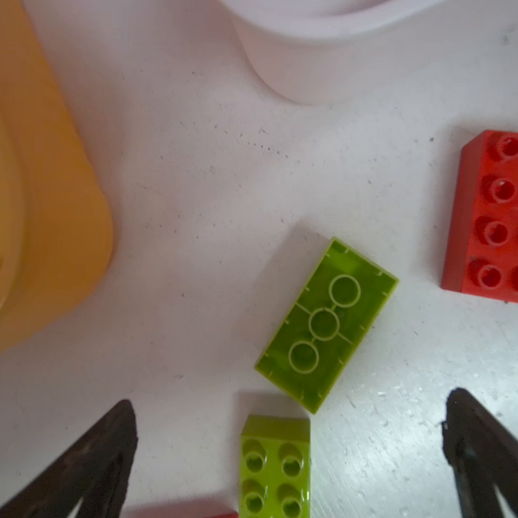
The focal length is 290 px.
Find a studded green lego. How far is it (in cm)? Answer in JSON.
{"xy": [275, 466], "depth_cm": 12.9}
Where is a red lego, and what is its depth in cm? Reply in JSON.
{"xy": [507, 217], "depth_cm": 11.7}
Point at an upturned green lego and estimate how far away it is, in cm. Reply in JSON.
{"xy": [326, 324], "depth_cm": 12.7}
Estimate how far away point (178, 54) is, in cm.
16.0
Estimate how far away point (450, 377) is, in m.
0.136
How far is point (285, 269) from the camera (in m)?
0.149
